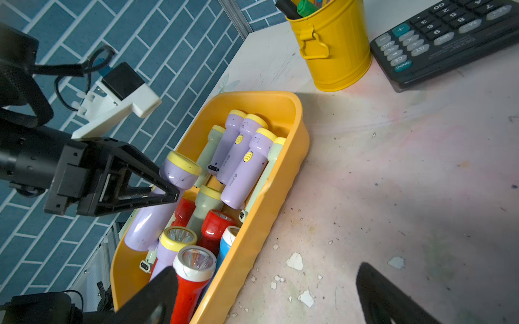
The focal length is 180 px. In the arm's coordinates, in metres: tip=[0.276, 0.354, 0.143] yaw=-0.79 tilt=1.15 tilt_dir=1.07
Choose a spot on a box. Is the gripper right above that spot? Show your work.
Box: at (281, 112)
Spot straight below the gripper: (333, 288)
Offset right in the image ≈ -0.022 m
Offset up in the image ≈ 0.217 m
Image right, in the arm's axes = (cos(yaw), sin(yaw)) = (cos(-0.79), sin(-0.79)) = (0.704, -0.710)
Image up, in the arm's axes = (-sin(yaw), cos(yaw)) = (0.710, 0.704)
Move = offset right × image right + offset up × image up = -0.022 × (0.704, -0.710) + 0.217 × (0.710, 0.704) = (0.139, 0.168) m
New position = tip + move = (0.276, 0.354) + (0.139, 0.168) = (0.415, 0.522) m
Distance to move = √(0.139² + 0.168²) = 0.218 m
Lined up (within 0.02 m)? 0.218 ≥ 0.02, so no
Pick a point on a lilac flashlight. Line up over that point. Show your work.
Lilac flashlight: at (157, 216)
Spot straight below the gripper: (333, 288)
Offset right in the image ≈ -0.176 m
Offset up in the image ≈ 0.071 m
Image right, in the arm's axes = (cos(yaw), sin(yaw)) = (cos(-0.79), sin(-0.79)) = (0.704, -0.710)
Image up, in the arm's axes = (-sin(yaw), cos(yaw)) = (0.710, 0.704)
Move = offset right × image right + offset up × image up = -0.176 × (0.704, -0.710) + 0.071 × (0.710, 0.704) = (-0.073, 0.175) m
New position = tip + move = (0.276, 0.354) + (-0.073, 0.175) = (0.203, 0.529) m
Distance to move = √((-0.073)² + 0.175²) = 0.190 m
Lined up already (within 0.02 m)? 0.190 ≥ 0.02, so no
